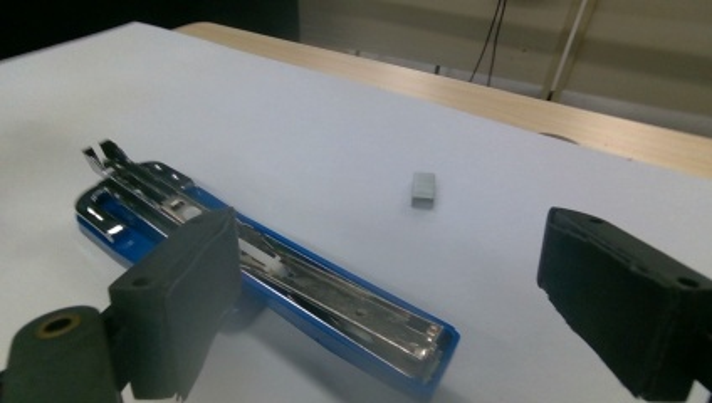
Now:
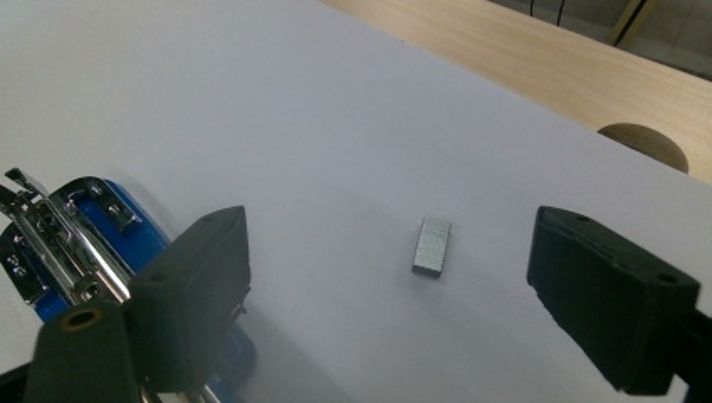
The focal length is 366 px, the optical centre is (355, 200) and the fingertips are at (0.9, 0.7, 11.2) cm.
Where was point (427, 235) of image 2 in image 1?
[420, 181]
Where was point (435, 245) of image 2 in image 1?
[426, 187]
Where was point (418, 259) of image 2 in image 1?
[415, 193]
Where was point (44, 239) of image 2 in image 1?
[127, 191]
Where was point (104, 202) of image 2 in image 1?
[165, 174]
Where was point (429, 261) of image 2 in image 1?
[423, 194]
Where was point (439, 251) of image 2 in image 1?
[429, 189]
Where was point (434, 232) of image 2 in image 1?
[424, 180]
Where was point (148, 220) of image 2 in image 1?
[199, 186]
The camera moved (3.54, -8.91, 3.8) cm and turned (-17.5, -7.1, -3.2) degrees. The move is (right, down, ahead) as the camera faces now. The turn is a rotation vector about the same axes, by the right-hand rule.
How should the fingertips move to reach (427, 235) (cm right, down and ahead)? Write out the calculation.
Match in image 1: (420, 181)
Lens distortion: small
Corrected for the turn = (420, 181) rotated by (17.5, 7.1, 3.2) degrees = (479, 66)
Shift in y = 66 - 235 = -169 px
Pixels from centre = 66 - 200 = -134 px
Depth = (focal length * move down - pixels from centre * move ahead) / shift = (366 * (-8.91) - (-134) * 3.8) / (-169) = (-3261.06 - (-509.2)) / (-169) = -2751.86 / (-169) = 16.3 cm
Right of the camera = (x - centre x) * depth / focal length = (427 - 355) * 16.3 / 366 = 3.2 cm
Down from the camera = (y - centre y) * depth / focal length = (235 - 200) * 16.3 / 366 = 1.6 cm
Offset = (right, down, depth) - fingertips = (3.2, 1.6, 16.3) - (0.9, 0.7, 11.2) = (2.3, 0.9, 5.1) cm
Between the fingers? no
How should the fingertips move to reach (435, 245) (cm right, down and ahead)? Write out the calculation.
Match in image 1: (426, 187)
Lens distortion: small
Corrected for the turn = (426, 187) rotated by (17.5, 7.1, 3.2) degrees = (485, 73)
Shift in y = 73 - 245 = -172 px
Pixels from centre = 73 - 200 = -127 px
Depth = (focal length * move down - pixels from centre * move ahead) / shift = (366 * (-8.91) - (-127) * 3.8) / (-172) = (-3261.06 - (-482.6)) / (-172) = -2778.46 / (-172) = 16.2 cm
Right of the camera = (x - centre x) * depth / focal length = (435 - 355) * 16.2 / 366 = 3.5 cm
Down from the camera = (y - centre y) * depth / focal length = (245 - 200) * 16.2 / 366 = 2.0 cm
Offset = (right, down, depth) - fingertips = (3.5, 2.0, 16.2) - (0.9, 0.7, 11.2) = (2.6, 1.3, 5.0) cm
Between the fingers? no
